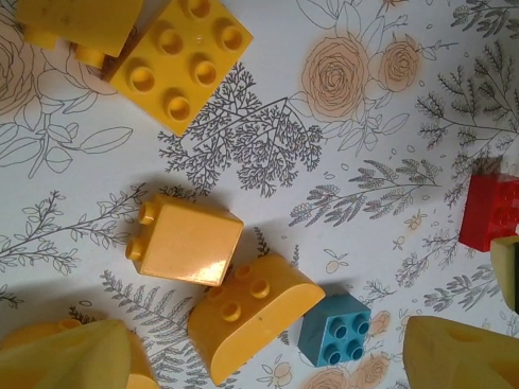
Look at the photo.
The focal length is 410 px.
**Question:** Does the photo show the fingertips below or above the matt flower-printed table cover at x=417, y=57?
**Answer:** below

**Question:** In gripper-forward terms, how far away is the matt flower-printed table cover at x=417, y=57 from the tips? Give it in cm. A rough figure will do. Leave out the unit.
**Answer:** 16

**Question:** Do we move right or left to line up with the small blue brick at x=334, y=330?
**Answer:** right

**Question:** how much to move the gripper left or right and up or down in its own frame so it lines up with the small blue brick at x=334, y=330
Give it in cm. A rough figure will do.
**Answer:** right by 4 and down by 9

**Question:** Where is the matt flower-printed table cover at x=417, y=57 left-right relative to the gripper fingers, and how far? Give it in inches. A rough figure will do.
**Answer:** right by 3

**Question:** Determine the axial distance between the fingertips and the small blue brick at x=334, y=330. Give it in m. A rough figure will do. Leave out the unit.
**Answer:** 0.09

